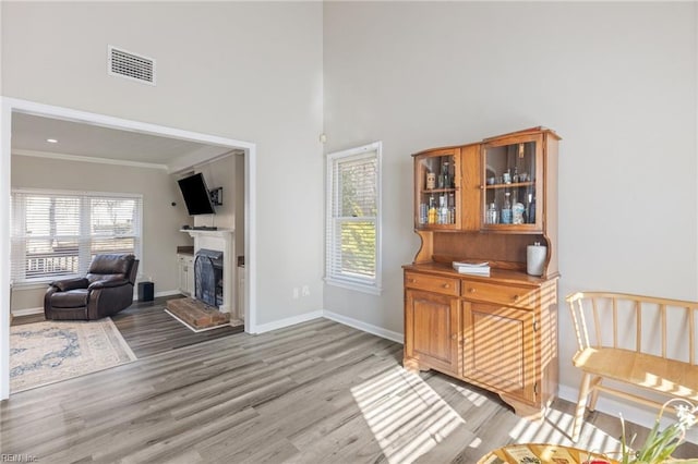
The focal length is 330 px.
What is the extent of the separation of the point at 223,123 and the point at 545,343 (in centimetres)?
370

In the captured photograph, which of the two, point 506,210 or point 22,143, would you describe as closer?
point 506,210

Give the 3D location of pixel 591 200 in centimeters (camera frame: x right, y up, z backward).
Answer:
(179, 23, -243)

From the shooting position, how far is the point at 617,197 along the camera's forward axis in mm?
2316

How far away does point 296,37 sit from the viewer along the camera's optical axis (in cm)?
433

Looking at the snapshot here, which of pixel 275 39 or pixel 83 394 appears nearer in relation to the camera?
pixel 83 394

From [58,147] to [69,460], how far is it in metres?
5.30

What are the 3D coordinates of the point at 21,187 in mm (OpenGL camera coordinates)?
(-5360, 722, -5383)

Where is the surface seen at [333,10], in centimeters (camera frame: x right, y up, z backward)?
(-21, 301, -447)

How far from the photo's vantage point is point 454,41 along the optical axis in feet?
10.5

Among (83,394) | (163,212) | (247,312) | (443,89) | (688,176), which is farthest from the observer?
(163,212)

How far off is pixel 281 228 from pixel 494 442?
3.12 meters

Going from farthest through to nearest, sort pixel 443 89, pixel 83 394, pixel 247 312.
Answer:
pixel 247 312 > pixel 443 89 > pixel 83 394

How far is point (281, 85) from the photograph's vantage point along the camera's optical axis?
13.8ft

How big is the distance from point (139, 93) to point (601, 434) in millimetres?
4546

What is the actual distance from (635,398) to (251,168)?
3.90 meters

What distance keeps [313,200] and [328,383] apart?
249cm

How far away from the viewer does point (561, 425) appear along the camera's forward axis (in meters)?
2.21

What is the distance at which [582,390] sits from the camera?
2.07 meters

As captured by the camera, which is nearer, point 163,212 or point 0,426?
point 0,426

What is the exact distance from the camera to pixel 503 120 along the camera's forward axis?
2.85 metres

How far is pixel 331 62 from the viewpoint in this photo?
14.8 ft

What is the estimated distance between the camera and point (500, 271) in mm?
2703
